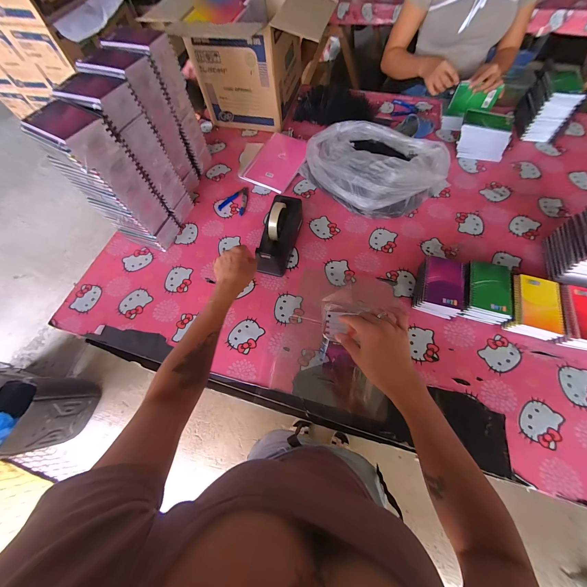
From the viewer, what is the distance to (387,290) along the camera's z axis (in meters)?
0.65

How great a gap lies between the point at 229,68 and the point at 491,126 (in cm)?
85.8

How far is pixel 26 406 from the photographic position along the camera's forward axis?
1129mm

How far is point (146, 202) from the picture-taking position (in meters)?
0.64

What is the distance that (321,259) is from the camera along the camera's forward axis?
70.4cm

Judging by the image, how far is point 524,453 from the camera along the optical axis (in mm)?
492

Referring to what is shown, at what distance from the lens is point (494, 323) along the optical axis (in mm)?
593

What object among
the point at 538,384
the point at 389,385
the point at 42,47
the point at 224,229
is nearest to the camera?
the point at 389,385

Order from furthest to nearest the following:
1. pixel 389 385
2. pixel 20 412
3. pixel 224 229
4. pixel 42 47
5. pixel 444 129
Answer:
1. pixel 42 47
2. pixel 20 412
3. pixel 444 129
4. pixel 224 229
5. pixel 389 385

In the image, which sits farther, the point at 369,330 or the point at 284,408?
the point at 284,408

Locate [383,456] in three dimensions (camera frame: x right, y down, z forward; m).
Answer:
(0.434, 0.785, 1.201)

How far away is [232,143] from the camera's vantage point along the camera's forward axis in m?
0.97

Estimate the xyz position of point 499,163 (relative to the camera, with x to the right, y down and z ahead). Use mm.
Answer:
(689, -436, 838)

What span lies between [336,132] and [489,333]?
2.372 ft

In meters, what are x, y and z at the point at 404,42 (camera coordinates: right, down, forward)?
(0.423, -0.956, 0.951)

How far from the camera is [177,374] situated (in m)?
0.39

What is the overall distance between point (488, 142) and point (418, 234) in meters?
0.40

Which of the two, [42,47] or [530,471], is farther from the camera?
[42,47]

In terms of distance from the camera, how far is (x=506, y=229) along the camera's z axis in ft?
2.34

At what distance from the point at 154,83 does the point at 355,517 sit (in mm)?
909

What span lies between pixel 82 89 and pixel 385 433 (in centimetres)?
98.6

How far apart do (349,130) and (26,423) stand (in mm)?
1785

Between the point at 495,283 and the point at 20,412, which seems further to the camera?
the point at 20,412
